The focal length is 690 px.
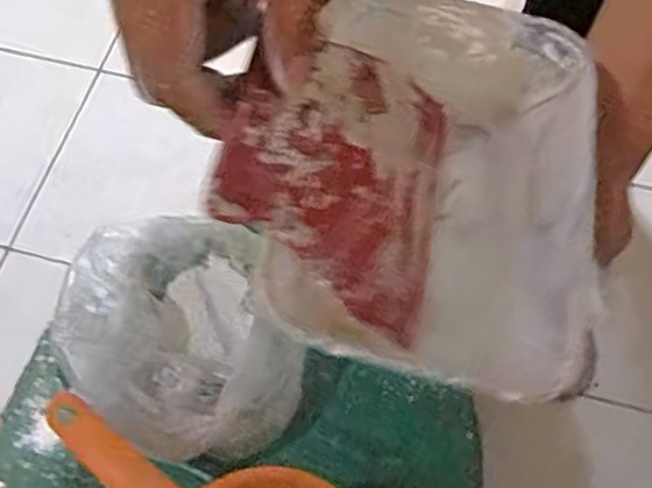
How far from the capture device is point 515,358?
256 millimetres

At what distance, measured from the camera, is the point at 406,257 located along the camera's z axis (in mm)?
284

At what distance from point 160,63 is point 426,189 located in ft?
0.443

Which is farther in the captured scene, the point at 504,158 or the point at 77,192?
the point at 77,192

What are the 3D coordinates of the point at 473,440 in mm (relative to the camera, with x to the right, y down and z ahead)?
(110, 147, 521)

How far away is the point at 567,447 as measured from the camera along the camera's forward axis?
0.782m

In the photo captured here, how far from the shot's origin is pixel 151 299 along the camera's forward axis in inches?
21.89

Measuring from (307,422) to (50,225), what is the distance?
525 millimetres

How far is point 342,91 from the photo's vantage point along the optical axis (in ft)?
0.911

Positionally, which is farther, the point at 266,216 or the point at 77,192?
the point at 77,192

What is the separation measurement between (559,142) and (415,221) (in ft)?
0.229

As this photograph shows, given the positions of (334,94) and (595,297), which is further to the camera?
(334,94)

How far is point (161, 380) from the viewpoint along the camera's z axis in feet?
1.705

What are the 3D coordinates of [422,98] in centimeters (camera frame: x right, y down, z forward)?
(4.3, -6.6, 31.1)

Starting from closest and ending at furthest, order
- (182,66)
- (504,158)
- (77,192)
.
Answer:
(182,66) → (504,158) → (77,192)

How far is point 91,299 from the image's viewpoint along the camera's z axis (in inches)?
20.93

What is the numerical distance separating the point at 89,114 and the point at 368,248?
769 mm

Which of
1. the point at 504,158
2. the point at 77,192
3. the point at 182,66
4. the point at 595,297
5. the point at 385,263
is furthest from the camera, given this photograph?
the point at 77,192

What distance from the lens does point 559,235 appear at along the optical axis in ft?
0.884

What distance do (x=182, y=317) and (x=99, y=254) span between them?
0.082 m

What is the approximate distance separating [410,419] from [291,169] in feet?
1.084

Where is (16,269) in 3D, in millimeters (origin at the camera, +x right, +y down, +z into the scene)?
(-384, 32, 857)

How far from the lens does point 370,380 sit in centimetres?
53.8
